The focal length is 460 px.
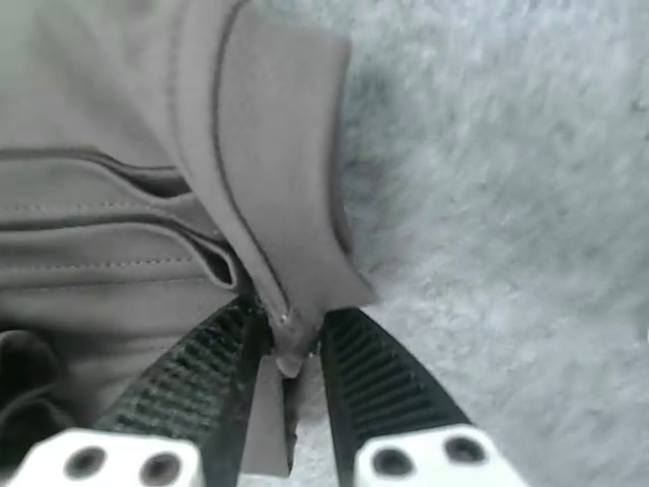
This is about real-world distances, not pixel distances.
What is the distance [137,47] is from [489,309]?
103 millimetres

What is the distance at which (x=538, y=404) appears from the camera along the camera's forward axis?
0.139 meters

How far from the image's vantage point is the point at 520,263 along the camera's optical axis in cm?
11.5

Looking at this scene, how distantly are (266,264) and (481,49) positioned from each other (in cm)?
6.6

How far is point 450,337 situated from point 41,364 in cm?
11.4

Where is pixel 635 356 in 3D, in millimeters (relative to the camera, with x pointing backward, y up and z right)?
(-127, -33, 87)

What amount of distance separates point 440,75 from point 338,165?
2.8 cm

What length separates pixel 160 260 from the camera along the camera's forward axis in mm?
117

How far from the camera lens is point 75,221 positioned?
112 mm

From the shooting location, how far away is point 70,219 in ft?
0.365

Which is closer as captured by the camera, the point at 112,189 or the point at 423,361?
the point at 112,189

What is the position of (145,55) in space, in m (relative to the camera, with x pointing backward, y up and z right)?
(-0.090, 0.035, -0.034)

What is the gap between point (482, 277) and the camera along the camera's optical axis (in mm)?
118

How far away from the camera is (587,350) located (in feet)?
0.418

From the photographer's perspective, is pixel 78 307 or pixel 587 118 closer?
pixel 587 118

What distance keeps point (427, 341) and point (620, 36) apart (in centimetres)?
8.4

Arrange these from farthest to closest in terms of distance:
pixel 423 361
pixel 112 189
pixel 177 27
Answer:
1. pixel 423 361
2. pixel 112 189
3. pixel 177 27

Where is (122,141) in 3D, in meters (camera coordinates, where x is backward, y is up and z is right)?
(-0.102, 0.021, -0.043)

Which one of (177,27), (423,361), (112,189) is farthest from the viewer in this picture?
(423,361)

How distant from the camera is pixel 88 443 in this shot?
0.245ft

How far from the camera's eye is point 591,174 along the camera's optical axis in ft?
0.337

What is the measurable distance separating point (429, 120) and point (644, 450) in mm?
133

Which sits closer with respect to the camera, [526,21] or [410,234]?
[526,21]
